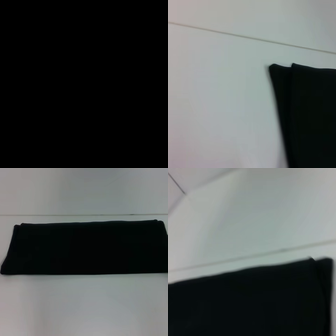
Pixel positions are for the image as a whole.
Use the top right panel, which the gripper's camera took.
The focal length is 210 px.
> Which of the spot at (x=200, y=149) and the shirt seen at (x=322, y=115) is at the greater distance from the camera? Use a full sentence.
Out of the spot at (x=200, y=149) and the shirt seen at (x=322, y=115), the one further from the camera is the shirt seen at (x=322, y=115).
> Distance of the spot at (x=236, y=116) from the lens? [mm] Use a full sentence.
The spot at (x=236, y=116) is at a depth of 269 mm.
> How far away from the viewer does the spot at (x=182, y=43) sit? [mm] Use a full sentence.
From where the picture was taken, the spot at (x=182, y=43) is about 308 mm away.
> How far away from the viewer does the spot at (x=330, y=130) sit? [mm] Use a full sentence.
The camera is separated from the spot at (x=330, y=130) by 302 mm.
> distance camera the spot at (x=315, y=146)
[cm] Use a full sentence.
The spot at (x=315, y=146) sits 27.9 cm from the camera.
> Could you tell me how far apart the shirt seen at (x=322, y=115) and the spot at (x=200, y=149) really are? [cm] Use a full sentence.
A straight line from the shirt seen at (x=322, y=115) to the spot at (x=200, y=149) would be 17.8 cm long.
